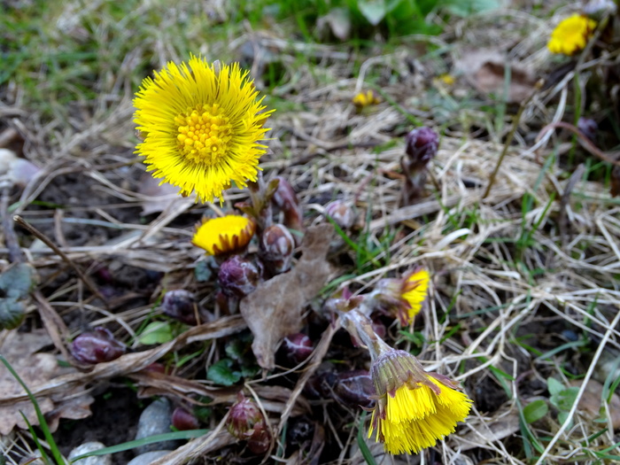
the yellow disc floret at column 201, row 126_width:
2.8 cm
